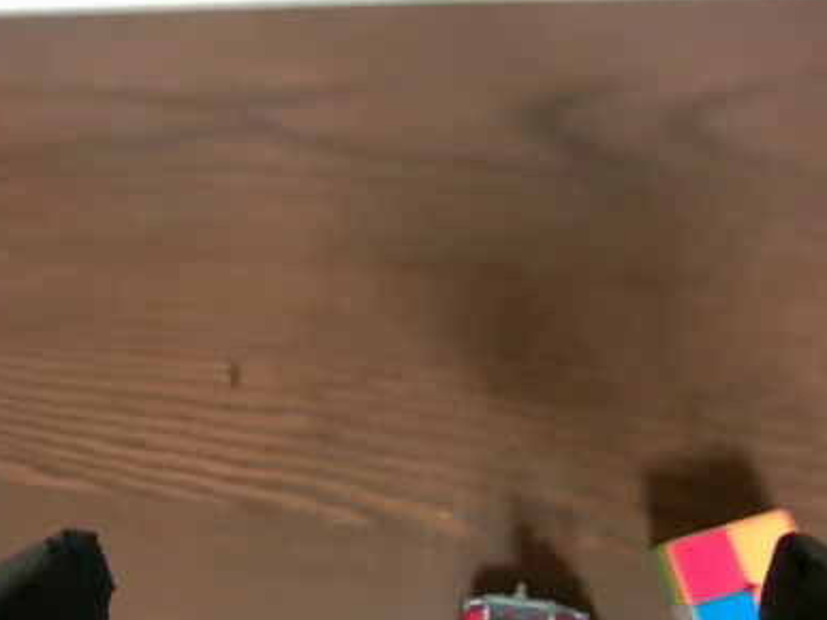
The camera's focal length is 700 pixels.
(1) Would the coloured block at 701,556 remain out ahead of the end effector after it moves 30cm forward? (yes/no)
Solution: no
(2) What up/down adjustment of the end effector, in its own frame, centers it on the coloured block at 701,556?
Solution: down 13.5cm
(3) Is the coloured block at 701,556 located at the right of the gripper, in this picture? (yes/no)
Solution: yes
